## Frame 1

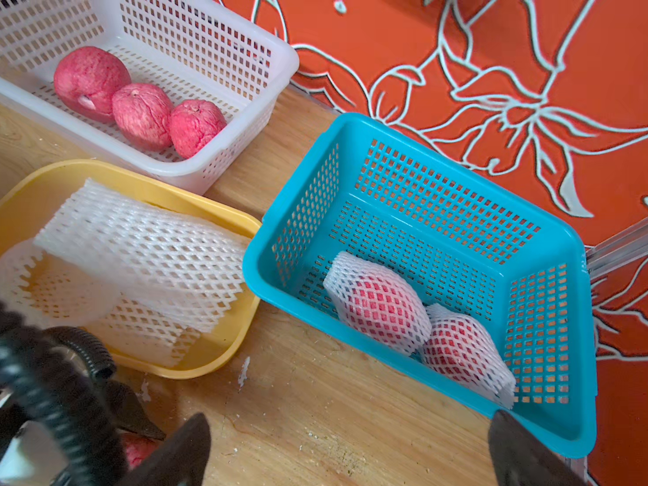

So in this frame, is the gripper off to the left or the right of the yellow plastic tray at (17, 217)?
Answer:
right
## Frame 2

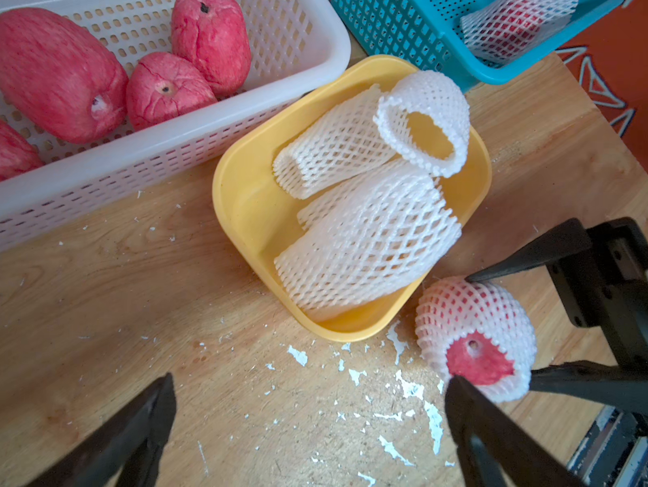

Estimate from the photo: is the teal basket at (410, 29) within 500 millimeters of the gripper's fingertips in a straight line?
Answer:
Yes.
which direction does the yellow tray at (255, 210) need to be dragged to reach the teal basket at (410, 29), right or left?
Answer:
right
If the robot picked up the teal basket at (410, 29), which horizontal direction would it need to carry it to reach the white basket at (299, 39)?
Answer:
left
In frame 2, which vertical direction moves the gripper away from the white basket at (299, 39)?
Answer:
down
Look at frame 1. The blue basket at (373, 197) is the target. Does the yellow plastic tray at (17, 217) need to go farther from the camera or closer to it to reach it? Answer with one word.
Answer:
farther
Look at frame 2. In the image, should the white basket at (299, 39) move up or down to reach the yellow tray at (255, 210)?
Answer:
down
